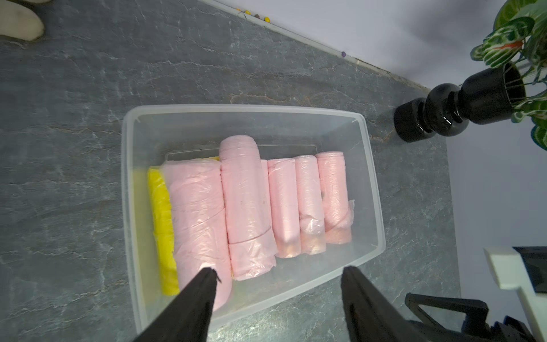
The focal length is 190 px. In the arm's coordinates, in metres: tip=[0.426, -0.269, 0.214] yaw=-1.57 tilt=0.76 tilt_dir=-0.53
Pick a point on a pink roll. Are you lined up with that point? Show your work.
Pink roll: pixel (192, 177)
Spot straight below the gripper: (226, 238)
Error right in the image ≈ -0.036 m
Error up in the image ≈ 0.058 m
Image right, in the arm's axes = (cos(yaw), sin(yaw)) = (cos(-1.57), sin(-1.57)) = (0.001, -1.000)
Image up, in the arm's axes = (-sin(yaw), cos(yaw)) = (1.000, 0.001)
Move = error right × image right + error up × image up = -0.036 × (0.001, -1.000) + 0.058 × (1.000, 0.001) = (0.058, 0.036) m
New position = tip + move = (0.426, -0.269) + (0.058, 0.036) = (0.484, -0.233) m
Length of the move = √(0.058² + 0.036²) = 0.068 m
Lined up (within 0.02 m)? 0.068 ≥ 0.02, so no
